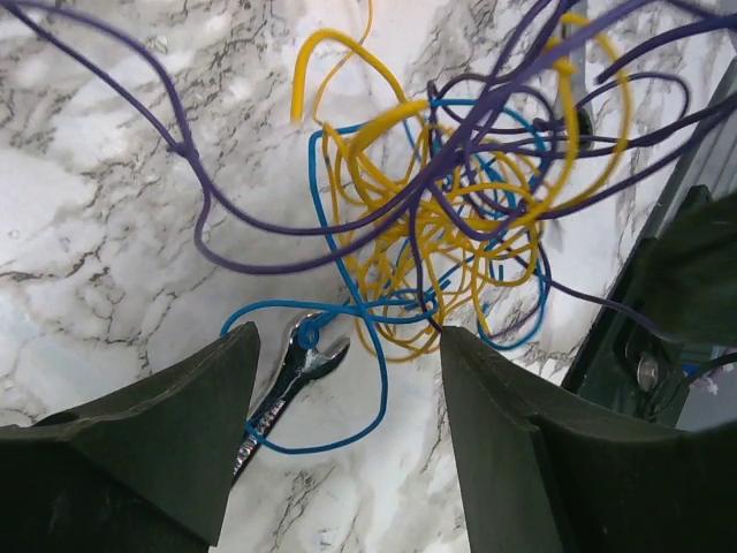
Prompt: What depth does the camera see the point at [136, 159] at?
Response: 0.156 m

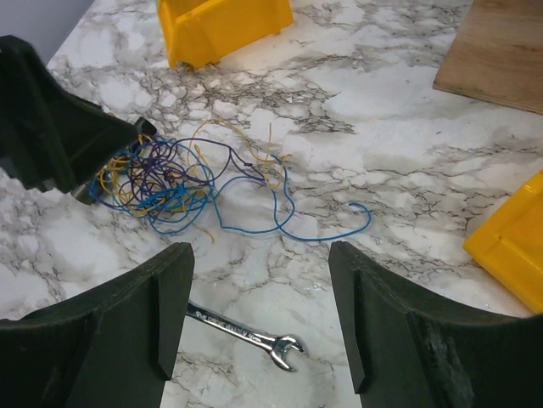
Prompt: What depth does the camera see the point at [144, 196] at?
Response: 0.382 m

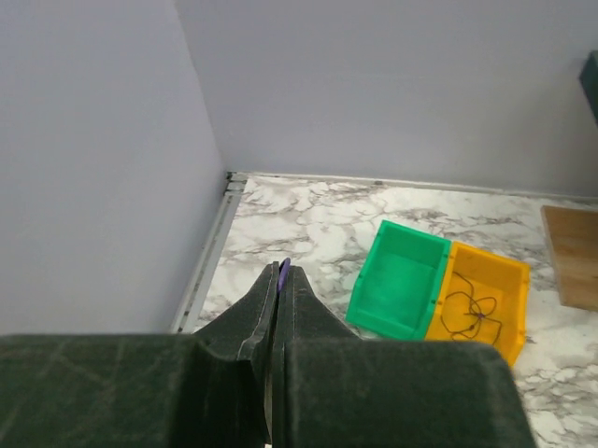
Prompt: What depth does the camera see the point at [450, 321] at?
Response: 0.591 m

